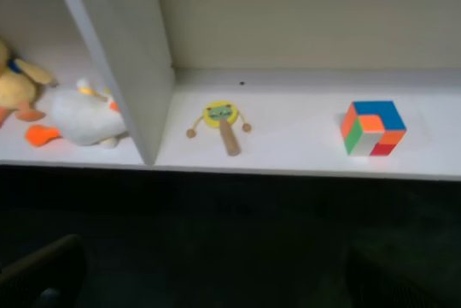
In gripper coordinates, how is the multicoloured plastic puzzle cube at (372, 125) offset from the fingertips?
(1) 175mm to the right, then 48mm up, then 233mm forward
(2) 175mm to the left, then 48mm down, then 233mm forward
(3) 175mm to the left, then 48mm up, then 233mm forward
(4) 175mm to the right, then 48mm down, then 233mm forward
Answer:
(4)
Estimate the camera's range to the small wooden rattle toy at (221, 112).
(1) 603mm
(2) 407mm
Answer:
(2)
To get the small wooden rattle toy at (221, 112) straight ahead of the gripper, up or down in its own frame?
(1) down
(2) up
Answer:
(1)
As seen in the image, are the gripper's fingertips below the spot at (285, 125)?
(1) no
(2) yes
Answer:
(2)
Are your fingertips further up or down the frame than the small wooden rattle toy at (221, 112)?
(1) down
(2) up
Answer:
(1)
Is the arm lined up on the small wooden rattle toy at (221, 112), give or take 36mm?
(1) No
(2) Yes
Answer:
(1)
